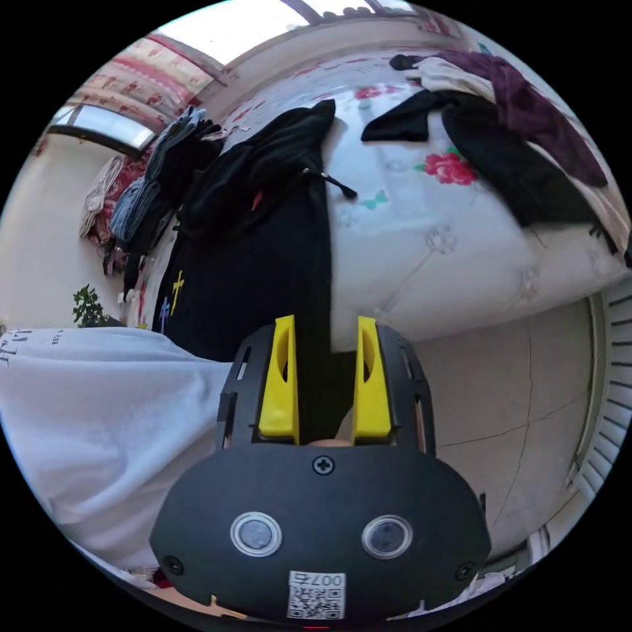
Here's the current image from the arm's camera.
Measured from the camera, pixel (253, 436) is two inches away.
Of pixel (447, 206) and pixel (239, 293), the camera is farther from pixel (239, 293).
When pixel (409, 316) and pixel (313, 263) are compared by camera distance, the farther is pixel (313, 263).
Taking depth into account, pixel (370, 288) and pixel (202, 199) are fifteen inches apart.
